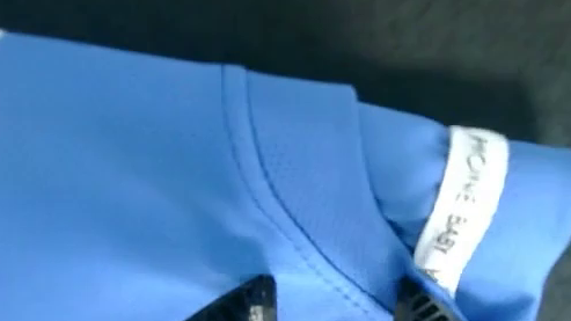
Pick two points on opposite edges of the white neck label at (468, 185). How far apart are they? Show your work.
Physical span ≈ 3.6 cm
Endpoints: (440, 285), (484, 130)
Span in the image = √((484 − 440)² + (285 − 130)²) = 161 px
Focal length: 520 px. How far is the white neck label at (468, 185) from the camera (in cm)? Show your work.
Distance = focal length × physical span ÷ span in the image = 520 × 3.6 ÷ 161 = 11.6 cm
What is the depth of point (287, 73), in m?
0.114
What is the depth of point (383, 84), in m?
0.114
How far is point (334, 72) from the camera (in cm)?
11.4
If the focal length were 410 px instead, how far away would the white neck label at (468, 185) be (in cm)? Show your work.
Distance = focal length × physical span ÷ span in the image = 410 × 3.6 ÷ 161 = 9.2 cm
